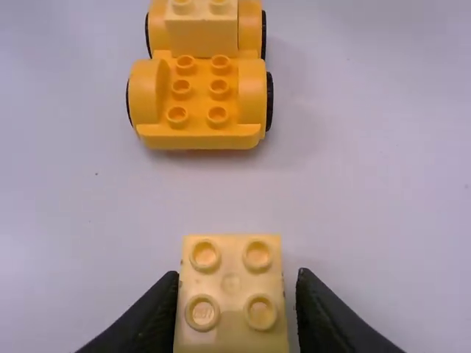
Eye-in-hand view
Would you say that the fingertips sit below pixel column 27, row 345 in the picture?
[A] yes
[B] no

B

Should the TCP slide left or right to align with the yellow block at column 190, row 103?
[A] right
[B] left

B

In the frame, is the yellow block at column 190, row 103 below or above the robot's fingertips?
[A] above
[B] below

A

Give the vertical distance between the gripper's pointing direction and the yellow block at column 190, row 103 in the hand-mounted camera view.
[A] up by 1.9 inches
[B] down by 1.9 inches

A

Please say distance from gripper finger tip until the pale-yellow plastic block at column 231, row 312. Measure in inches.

0.5 inches.

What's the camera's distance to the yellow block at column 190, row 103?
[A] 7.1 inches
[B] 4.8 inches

B

